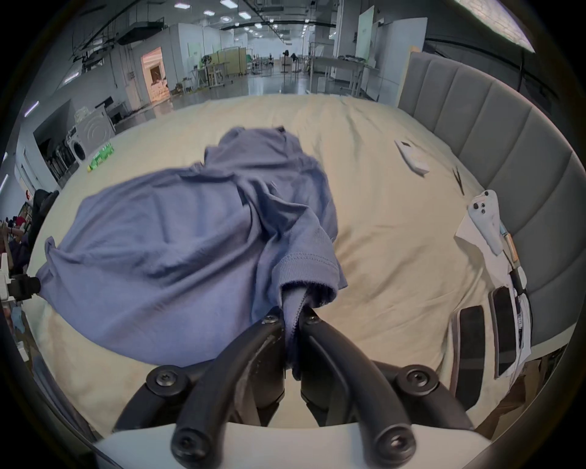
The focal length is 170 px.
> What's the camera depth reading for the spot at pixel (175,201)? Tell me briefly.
The depth of the spot at pixel (175,201) is 221 mm.
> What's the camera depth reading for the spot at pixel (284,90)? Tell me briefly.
The depth of the spot at pixel (284,90) is 2685 mm.
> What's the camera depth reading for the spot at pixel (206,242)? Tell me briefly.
The depth of the spot at pixel (206,242) is 169 mm.
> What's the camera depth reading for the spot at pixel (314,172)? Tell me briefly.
The depth of the spot at pixel (314,172) is 248 mm.
